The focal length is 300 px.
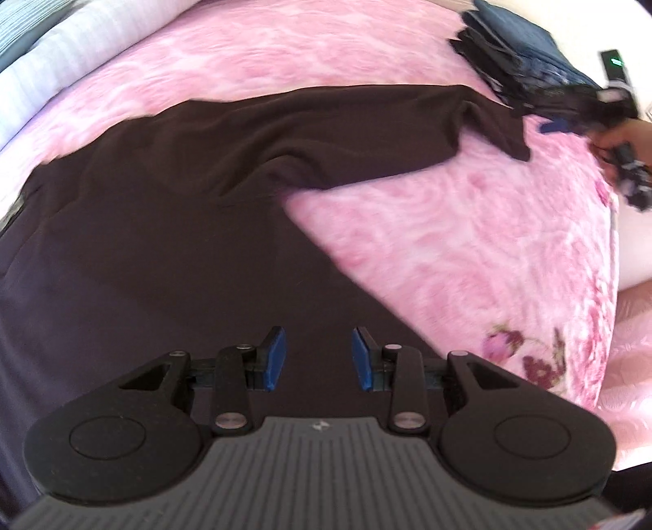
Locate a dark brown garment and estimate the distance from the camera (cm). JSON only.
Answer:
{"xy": [162, 228], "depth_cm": 22.4}

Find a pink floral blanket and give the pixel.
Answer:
(468, 244)

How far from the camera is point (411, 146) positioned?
11.59 inches

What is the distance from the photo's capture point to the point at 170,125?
26.3cm

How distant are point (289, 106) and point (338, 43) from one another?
0.188 m

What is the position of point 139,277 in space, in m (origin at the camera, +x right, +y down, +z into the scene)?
(-0.142, 0.003, 0.208)

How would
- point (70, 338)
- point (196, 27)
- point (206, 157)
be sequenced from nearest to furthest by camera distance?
point (70, 338)
point (206, 157)
point (196, 27)

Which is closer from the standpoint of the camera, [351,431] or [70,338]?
[351,431]

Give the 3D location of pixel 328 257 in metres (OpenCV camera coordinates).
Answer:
(0.004, -0.013, 0.243)

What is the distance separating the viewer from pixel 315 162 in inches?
10.29

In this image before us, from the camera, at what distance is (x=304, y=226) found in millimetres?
251

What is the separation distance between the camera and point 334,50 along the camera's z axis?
35.1cm

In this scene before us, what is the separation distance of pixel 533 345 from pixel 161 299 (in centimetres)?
32.4

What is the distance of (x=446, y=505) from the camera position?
0.039 meters

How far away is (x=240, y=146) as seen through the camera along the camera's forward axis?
0.264m

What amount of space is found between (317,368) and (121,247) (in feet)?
0.604

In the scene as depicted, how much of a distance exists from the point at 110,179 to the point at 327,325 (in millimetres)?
242

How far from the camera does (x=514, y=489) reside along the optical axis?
3.8cm

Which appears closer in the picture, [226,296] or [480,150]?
[226,296]
